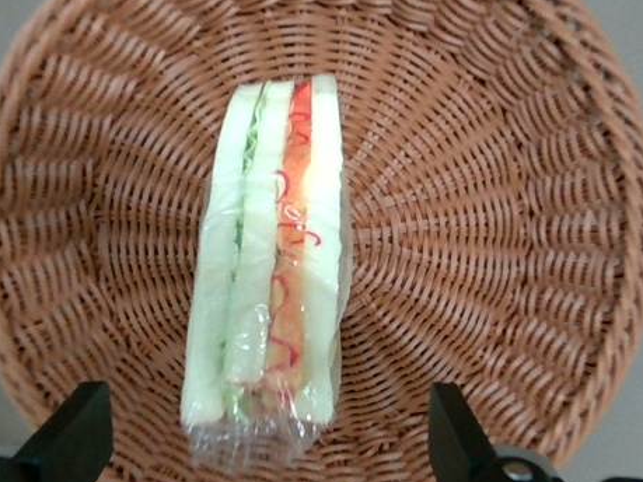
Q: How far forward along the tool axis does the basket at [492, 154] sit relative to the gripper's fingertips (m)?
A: The basket at [492, 154] is 0.116 m ahead.
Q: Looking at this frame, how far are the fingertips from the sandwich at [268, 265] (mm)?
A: The gap is 39 mm.
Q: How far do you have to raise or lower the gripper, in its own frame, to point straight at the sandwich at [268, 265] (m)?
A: Move 0.034 m up.
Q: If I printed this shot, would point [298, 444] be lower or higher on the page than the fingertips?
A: In the shot, point [298, 444] appears lower than the fingertips.
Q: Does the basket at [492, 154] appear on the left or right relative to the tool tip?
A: Easy: right.
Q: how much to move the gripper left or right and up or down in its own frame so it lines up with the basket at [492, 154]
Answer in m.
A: Move the gripper 0.100 m right and 0.065 m up.
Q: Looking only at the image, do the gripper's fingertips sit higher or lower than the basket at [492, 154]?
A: The gripper's fingertips are lower in the image.
